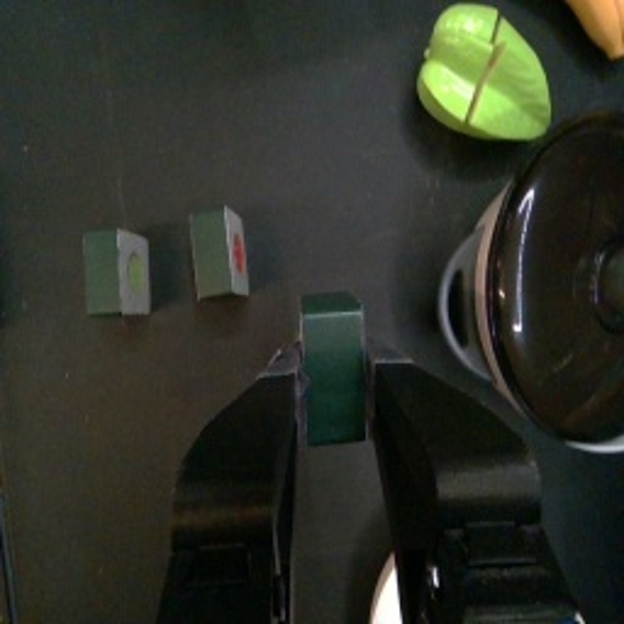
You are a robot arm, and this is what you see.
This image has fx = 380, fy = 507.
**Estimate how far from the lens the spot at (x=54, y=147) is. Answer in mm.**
271

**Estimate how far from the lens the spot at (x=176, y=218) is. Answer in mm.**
265

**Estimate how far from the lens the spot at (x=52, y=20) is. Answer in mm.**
275

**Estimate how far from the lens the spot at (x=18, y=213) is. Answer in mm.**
270

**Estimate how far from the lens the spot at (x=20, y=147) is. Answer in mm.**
272

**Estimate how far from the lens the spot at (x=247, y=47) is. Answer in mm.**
266

